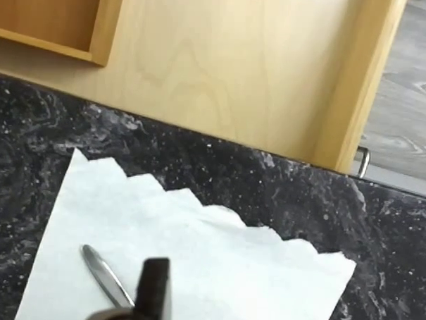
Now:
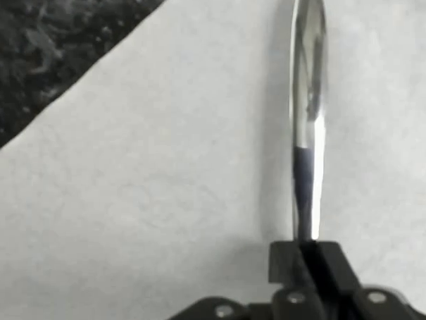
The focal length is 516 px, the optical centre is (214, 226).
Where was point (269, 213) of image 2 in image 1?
out of view
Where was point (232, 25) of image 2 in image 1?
[62, 258]
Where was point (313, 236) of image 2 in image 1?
out of view
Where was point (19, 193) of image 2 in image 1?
out of view
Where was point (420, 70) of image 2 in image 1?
[161, 245]
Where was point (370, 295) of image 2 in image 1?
on the gripper
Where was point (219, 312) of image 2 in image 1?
on the gripper
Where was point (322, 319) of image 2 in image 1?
on the gripper
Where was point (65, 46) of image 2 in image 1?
out of view
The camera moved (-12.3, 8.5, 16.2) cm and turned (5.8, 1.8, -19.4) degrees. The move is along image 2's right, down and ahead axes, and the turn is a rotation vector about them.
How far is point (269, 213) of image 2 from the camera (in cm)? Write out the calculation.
Match in image 1: out of view, so can't triangulate
Depth ≈ 18.2 cm
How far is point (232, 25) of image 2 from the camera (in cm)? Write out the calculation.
Match in image 1: (62, 258)
Lens distortion: small
Corrected for the turn = (62, 258) rotated by (-5.8, -1.8, 19.4) degrees = (33, 254)
Disparity in y = 254 − 25 = 229 px
Pixels from centre = 254 − 226 = 28 px
Depth = (focal length × move down − pixels from centre × move ahead) ÷ disparity = (516 × 8.5 − 28 × 16.2) ÷ 229 = (4386 − 453.6) ÷ 229 = 3932.4 ÷ 229 = 17.2 cm
